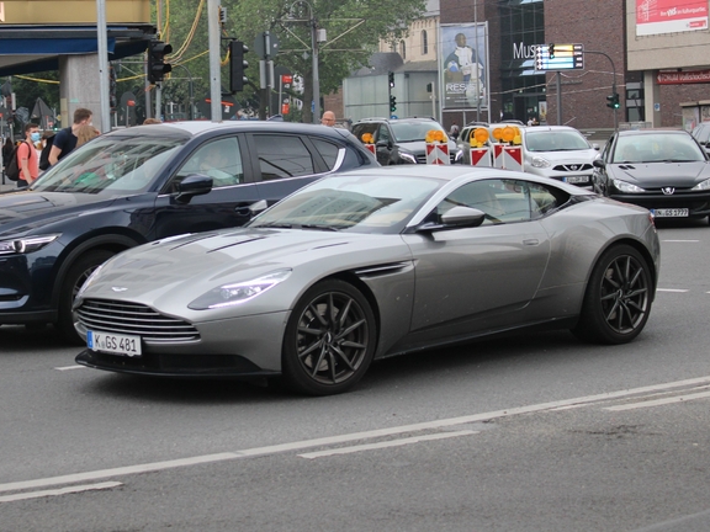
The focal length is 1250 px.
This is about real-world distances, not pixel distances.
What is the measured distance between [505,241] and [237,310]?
2.27 meters

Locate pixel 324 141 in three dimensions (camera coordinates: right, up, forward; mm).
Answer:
(-275, 1140, 11420)

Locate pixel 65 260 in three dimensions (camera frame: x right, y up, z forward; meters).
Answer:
(-2.17, 0.04, 9.38)

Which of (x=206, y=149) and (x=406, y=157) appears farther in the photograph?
(x=406, y=157)

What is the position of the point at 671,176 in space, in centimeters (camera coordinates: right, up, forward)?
(500, 141, 1987)

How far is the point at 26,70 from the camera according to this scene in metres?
28.6

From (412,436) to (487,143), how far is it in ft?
51.1

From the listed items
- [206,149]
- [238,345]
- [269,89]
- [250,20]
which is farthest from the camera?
[250,20]

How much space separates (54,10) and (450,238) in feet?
53.8

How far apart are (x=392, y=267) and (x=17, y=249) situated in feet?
10.1

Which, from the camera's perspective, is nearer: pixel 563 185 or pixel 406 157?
pixel 563 185

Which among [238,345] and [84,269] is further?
[84,269]

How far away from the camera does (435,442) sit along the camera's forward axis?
249 inches

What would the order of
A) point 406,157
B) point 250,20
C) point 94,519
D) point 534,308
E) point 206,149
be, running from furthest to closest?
point 250,20 → point 406,157 → point 206,149 → point 534,308 → point 94,519

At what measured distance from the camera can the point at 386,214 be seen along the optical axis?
826 centimetres

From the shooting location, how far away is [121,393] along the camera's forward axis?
25.4ft

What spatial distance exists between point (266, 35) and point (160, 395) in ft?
63.5

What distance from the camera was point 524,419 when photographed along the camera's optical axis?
6.87 m

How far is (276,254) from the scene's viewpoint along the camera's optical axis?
298 inches

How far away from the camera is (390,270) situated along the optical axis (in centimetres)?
776

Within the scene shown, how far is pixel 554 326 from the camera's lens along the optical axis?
29.4 feet

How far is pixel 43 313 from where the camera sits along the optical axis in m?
9.34

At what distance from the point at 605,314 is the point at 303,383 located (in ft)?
9.45
